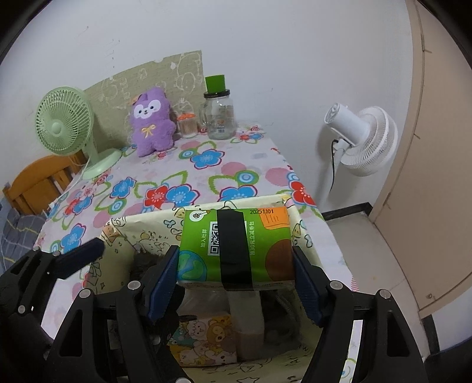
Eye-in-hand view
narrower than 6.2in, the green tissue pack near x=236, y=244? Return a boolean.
True
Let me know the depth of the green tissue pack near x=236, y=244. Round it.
11cm
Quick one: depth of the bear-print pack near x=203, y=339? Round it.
11cm
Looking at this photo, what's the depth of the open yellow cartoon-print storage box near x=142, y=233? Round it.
17cm
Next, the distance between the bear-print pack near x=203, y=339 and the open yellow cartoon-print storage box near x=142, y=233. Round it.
12cm
